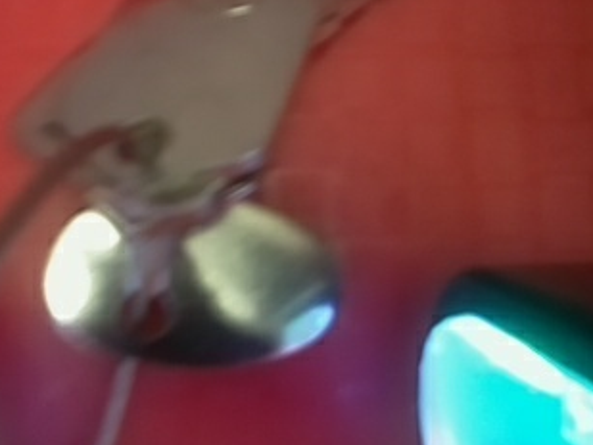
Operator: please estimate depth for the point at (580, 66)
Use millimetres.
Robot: 87
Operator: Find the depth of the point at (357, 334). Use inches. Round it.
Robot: 3
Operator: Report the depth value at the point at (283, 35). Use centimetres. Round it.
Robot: 6
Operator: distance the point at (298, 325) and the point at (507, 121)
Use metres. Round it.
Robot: 0.04
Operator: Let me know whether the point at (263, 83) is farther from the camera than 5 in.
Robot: Nope
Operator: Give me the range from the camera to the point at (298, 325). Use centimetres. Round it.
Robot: 7
